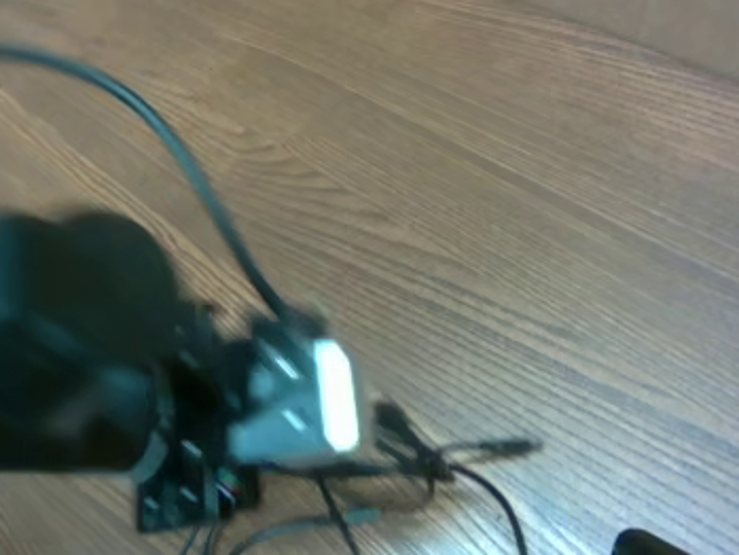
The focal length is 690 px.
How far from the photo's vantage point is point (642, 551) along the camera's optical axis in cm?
9.0

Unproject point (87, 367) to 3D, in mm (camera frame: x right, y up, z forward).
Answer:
(-85, -27, 197)

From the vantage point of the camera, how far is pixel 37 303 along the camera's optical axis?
0.606 feet

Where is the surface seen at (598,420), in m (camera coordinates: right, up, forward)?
(0.156, -0.100, 0.498)

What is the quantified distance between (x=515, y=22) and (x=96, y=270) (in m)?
0.572

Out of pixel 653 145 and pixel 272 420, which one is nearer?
pixel 272 420

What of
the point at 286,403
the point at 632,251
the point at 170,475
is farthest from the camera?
the point at 632,251

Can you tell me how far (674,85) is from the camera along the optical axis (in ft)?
2.010

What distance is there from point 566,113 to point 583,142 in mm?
35

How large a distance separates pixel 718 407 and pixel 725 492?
5.6cm

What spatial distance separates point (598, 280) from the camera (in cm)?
54.5

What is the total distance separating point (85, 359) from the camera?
0.195 metres

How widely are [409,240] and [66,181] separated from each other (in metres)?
0.378

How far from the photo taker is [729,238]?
1.784ft

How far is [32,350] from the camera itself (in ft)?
0.619

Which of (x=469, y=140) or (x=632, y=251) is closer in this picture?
(x=632, y=251)

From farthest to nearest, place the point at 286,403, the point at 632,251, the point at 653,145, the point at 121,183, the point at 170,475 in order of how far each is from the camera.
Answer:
the point at 121,183 → the point at 653,145 → the point at 632,251 → the point at 170,475 → the point at 286,403

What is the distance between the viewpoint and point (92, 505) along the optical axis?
53.0cm

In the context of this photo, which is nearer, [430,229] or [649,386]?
[649,386]

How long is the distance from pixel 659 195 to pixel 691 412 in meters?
0.172

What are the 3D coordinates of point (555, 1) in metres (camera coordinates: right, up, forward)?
(0.165, 0.250, 0.663)

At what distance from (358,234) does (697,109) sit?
0.947 ft

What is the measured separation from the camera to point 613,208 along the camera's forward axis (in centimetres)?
57.1
